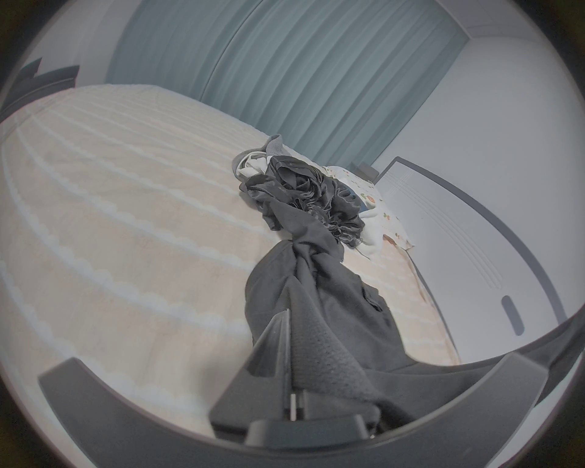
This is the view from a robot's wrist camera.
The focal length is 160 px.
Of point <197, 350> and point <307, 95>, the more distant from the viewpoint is point <307, 95>.
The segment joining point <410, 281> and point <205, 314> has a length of 68.2 cm.
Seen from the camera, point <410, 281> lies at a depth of 51.7 cm.
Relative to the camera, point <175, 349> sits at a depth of 9.2 cm.
